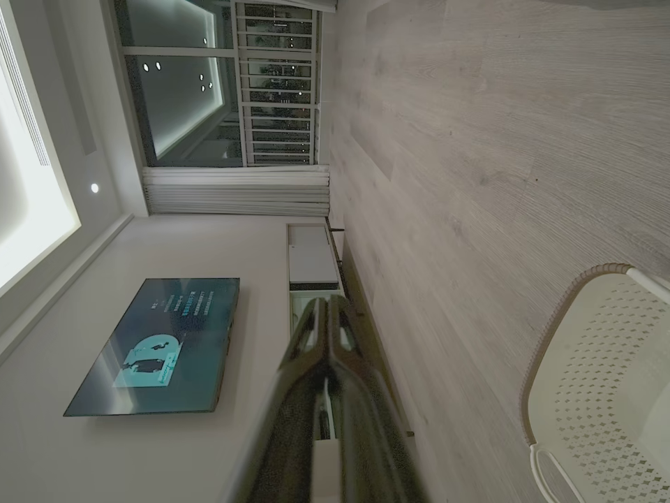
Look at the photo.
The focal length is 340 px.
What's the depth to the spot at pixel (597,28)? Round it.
~55 cm
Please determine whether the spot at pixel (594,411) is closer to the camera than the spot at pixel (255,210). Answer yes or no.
Yes
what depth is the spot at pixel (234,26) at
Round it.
~381 cm
